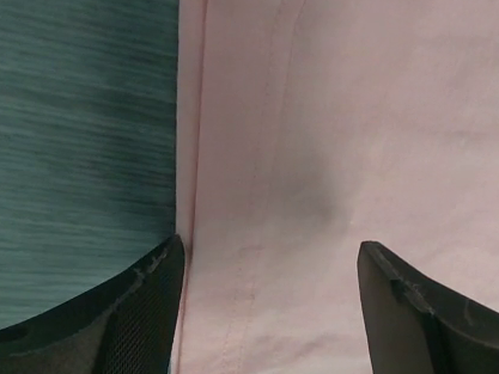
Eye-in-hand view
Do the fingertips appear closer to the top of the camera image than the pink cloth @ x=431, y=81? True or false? False.
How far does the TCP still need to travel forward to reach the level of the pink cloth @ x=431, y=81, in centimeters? Roughly 4.5 centimeters.
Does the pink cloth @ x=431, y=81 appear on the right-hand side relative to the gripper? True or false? True.
